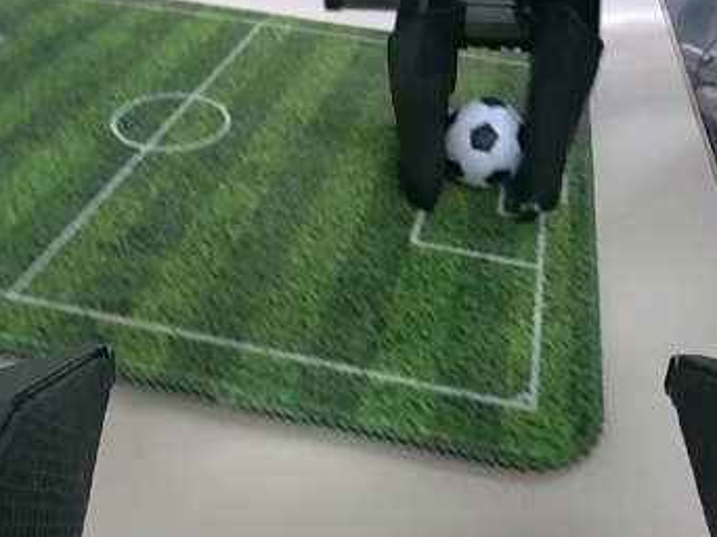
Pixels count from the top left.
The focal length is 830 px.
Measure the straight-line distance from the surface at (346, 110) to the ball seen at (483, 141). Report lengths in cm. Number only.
5.8
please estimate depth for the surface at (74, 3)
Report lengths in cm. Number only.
31.5
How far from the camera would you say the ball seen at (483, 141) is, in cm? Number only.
21.2
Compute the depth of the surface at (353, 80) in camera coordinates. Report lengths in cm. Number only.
27.4
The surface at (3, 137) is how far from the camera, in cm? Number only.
22.3
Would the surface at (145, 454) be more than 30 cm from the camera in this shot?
nope
